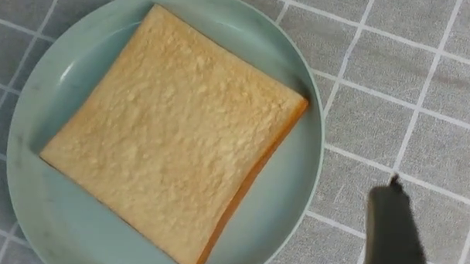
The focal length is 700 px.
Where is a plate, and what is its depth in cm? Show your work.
Pixel: (91, 248)
Edge pixels: (47, 51), (282, 245)
Apparent size = √((282 − 47)² + (245 − 51)²) = 305 px
Actual size ≈ 18.5 cm
Depth = focal length × actual size ÷ apparent size = 700 × 18.5 ÷ 305 = 42.5 cm
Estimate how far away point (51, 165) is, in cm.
41.5
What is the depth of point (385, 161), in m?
0.398
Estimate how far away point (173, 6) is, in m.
0.436
